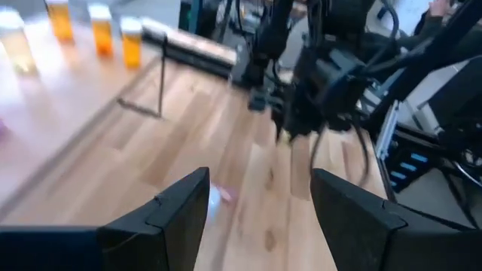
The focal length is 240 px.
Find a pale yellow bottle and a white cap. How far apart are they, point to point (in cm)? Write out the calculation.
Pale yellow bottle: pixel (13, 41), depth ≈ 27.5 cm
White cap: pixel (131, 25), depth ≈ 32.6 cm
Offset across the image ≈ 11.8 cm
Depth offset = 32.6 − 27.5 = 5.1 cm
Distance = √(offset across the image² + depth offset²) = √(11.8² + 5.1²) = 12.9 cm
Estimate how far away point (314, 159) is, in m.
0.547
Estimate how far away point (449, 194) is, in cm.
193.3
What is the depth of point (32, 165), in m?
0.217
